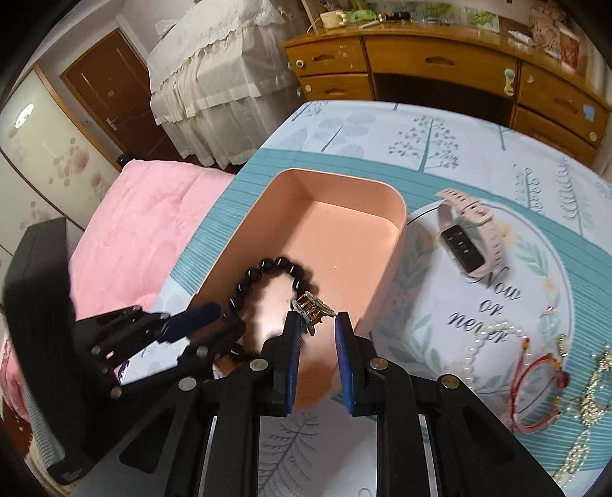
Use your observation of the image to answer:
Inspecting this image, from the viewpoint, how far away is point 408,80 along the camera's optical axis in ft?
1.817

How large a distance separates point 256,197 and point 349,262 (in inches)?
5.91

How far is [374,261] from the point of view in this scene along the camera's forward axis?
0.186 meters

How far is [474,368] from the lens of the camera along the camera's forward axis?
12.8 centimetres

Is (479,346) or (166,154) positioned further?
(166,154)

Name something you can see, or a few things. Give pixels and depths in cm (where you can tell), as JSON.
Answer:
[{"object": "pearl bracelet", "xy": [480, 342]}, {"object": "black bead bracelet", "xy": [268, 268]}, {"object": "peach tray", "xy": [386, 199], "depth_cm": 17.6}, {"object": "red cord bracelet", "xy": [536, 390]}, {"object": "pink smartwatch", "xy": [467, 237], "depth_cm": 16.4}, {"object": "round printed mat", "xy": [536, 275]}]

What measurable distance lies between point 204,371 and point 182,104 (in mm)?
1661

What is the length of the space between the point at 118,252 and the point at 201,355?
2.640 ft

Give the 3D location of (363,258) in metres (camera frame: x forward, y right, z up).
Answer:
(0.189, 0.038, 0.004)

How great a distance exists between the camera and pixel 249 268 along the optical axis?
0.208m

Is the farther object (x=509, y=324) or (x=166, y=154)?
(x=166, y=154)

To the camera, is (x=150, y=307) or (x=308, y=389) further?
(x=150, y=307)

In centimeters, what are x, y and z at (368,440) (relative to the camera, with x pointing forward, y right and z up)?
(12.8, 3.6, -12.6)

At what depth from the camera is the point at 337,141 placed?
277 millimetres

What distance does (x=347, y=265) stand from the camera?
0.628 feet

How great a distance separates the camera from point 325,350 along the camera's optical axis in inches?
6.46

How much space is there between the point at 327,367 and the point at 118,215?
1132 mm

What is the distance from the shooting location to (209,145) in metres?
1.314
